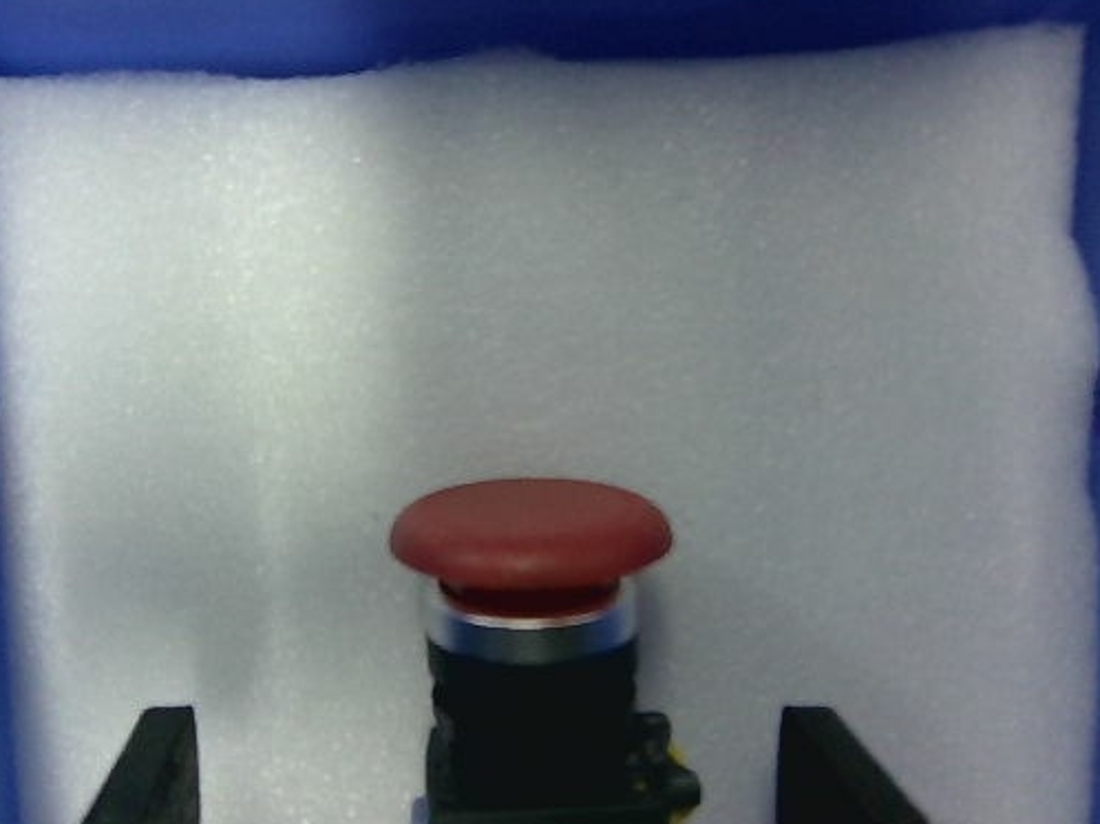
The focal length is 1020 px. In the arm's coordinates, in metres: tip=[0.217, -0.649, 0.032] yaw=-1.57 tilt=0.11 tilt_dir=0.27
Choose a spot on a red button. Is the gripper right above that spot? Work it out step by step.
Red button: at (529, 606)
Where the gripper would land: (498, 733)
Gap right in the picture ≈ 0.003 m
Gap up in the picture ≈ 0.027 m
Picture right, in the arm's axes = (cos(yaw), sin(yaw)) = (cos(-1.57), sin(-1.57)) = (0.001, -1.000)
Picture up, in the arm's axes = (-sin(yaw), cos(yaw)) = (1.000, 0.001)
Move = gap right × picture right + gap up × picture up = 0.003 × (0.001, -1.000) + 0.027 × (1.000, 0.001) = (0.027, -0.003) m
Goal = tip + move = (0.217, -0.649) + (0.027, -0.003) = (0.244, -0.652) m
Length of the move = √(0.027² + (-0.003)²) = 0.027 m
Lined up (within 0.02 m)? 0.027 ≥ 0.02, so no
